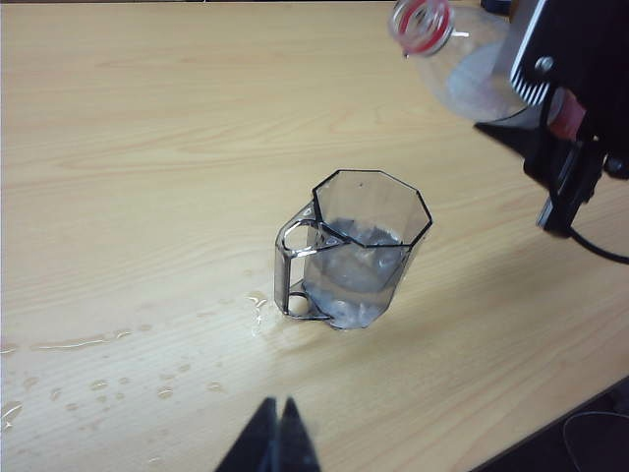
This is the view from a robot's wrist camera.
- Operator question: how far should I jog the arm left/right and up/down to center on the bottle at x=453, y=43?
- right: 82 millimetres, up: 52 millimetres
- How far to the side of the end effector does the whole mug at x=366, y=218 lie?
- right: 40 millimetres
- In the direction the fingers point, how far is the bottle at x=453, y=43 ahead of the jaws?
- 215 millimetres
- Going 340 millimetres along the direction the fingers point: short of the whole mug at x=366, y=218 still?
- nope
